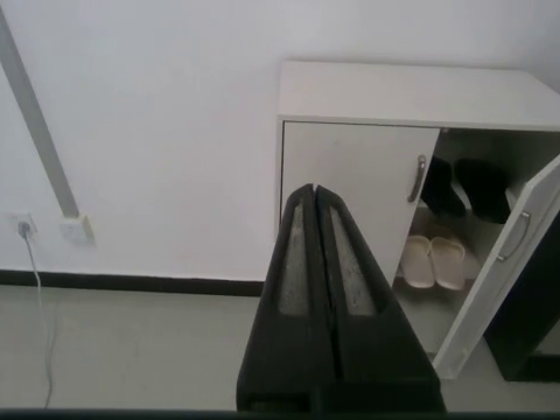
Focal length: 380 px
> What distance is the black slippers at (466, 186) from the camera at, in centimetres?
74.3 centimetres.
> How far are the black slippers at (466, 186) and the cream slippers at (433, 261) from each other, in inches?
Best guess: 7.3 inches.
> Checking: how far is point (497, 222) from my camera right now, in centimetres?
66.4 centimetres, roughly.
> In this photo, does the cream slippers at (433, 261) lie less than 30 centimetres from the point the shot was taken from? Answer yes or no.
No
